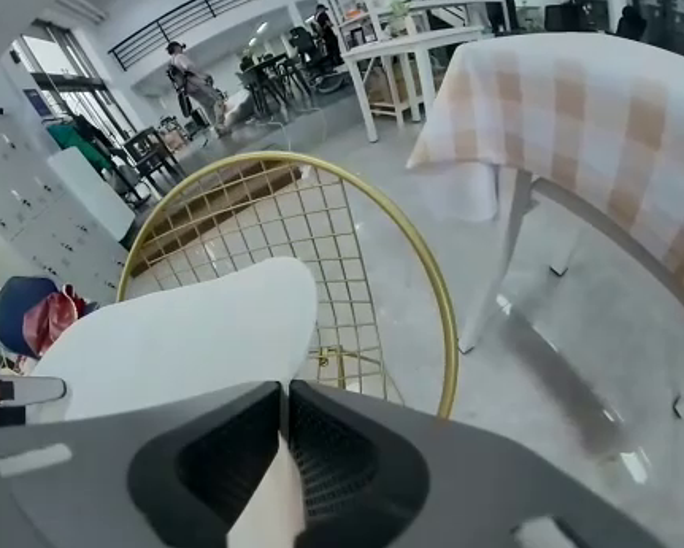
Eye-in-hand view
the depth at point (327, 135)?
Answer:
2.27 meters
Could you figure out which of point (111, 164) and point (181, 142) is farther away?
Answer:
point (181, 142)
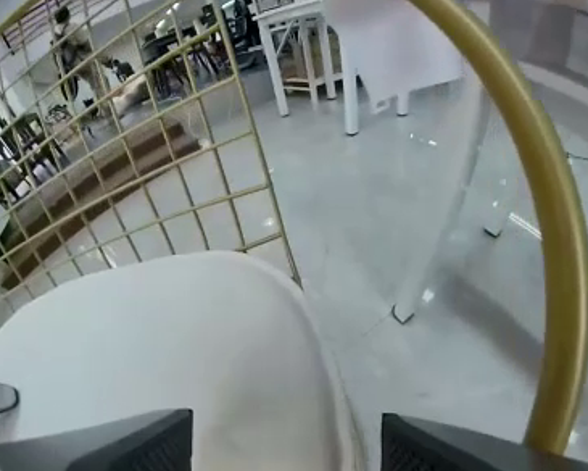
the depth at point (121, 326)?
Answer:
0.16 meters
Could you figure out which of point (385, 325) and point (448, 389) is farther away?
Answer:
point (385, 325)
